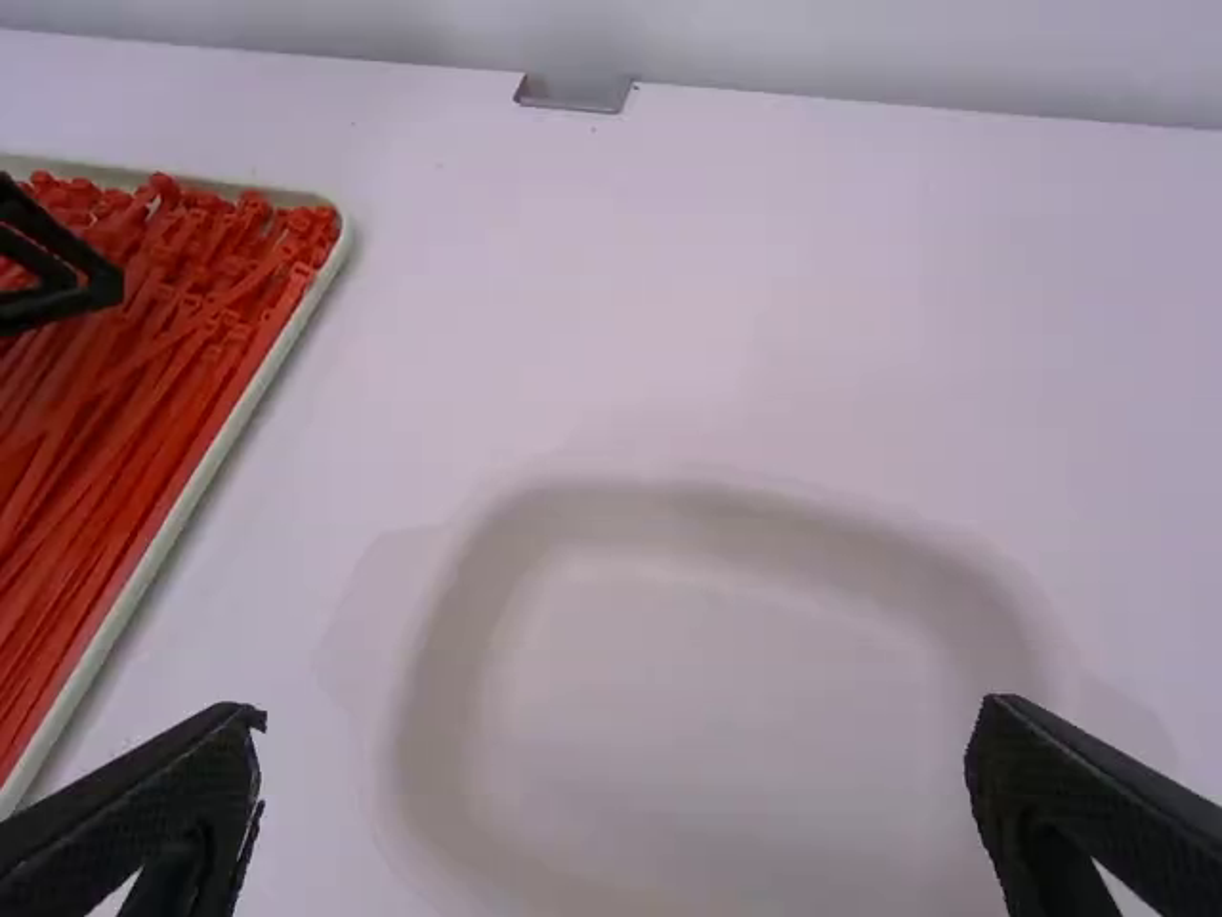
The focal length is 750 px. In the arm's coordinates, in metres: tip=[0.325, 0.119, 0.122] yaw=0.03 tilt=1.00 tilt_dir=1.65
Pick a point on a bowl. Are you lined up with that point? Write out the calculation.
Bowl: at (728, 501)
Going straight down, the gripper lands at: (664, 846)
Error right in the picture ≈ 0.026 m
Error up in the picture ≈ 0.101 m
Picture right, in the arm's axes = (cos(yaw), sin(yaw)) = (cos(0.03), sin(0.03)) = (1.000, 0.030)
Picture up, in the arm's axes = (-sin(yaw), cos(yaw)) = (-0.030, 1.000)
Move = error right × picture right + error up × picture up = 0.026 × (1.000, 0.030) + 0.101 × (-0.030, 1.000) = (0.023, 0.102) m
Target = tip + move = (0.325, 0.119) + (0.023, 0.102) = (0.348, 0.221) m
Length of the move = √(0.023² + 0.102²) = 0.105 m
Lined up (within 0.02 m)? 0.105 ≥ 0.02, so no
